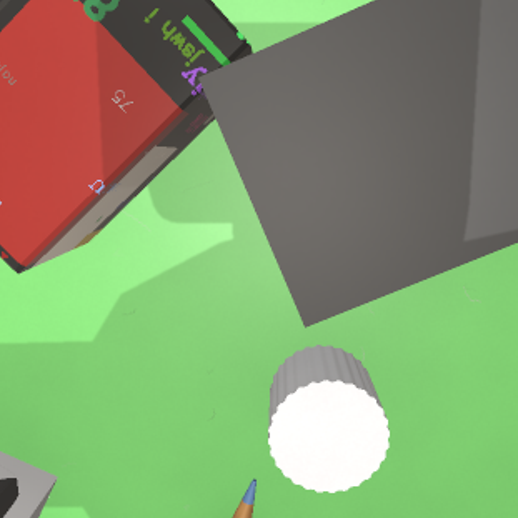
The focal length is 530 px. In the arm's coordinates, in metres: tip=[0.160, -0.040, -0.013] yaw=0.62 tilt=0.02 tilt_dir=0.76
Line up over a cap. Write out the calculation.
Cap: pixel (325, 420)
Spot straight below the gripper: (293, 437)
Gap right in the picture: about 0.007 m
Gap up in the picture: about 0.004 m
Picture right, in the arm's axes = (cos(yaw), sin(yaw)) = (cos(0.62), sin(0.62)) = (0.814, 0.581)
Picture up, in the arm's axes = (-sin(yaw), cos(yaw)) = (-0.581, 0.814)
Move = gap right * picture right + gap up * picture up = 0.007 * (0.814, 0.581) + 0.004 * (-0.581, 0.814) = (0.003, 0.007) m
New position = tip + move = (0.160, -0.040) + (0.003, 0.007) = (0.163, -0.033) m
Length of the move = sqrt(0.003^2 + 0.007^2) = 0.008 m
Lined up already (within 0.02 m)? 0.008 < 0.02, so yes
